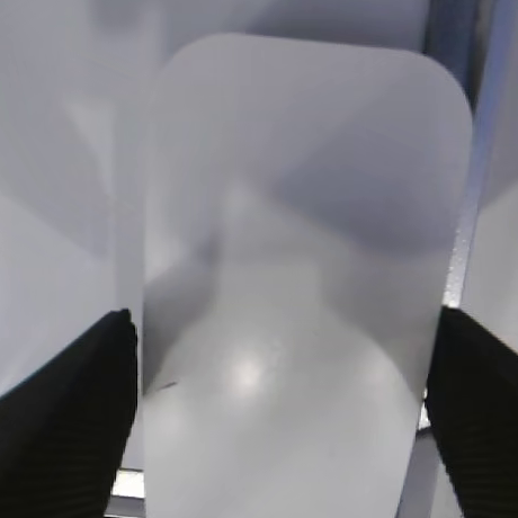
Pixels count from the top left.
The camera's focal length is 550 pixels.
**how far to the eraser @ (298, 260) from the fingertips
a. 1.3cm
b. 2.6cm**
b

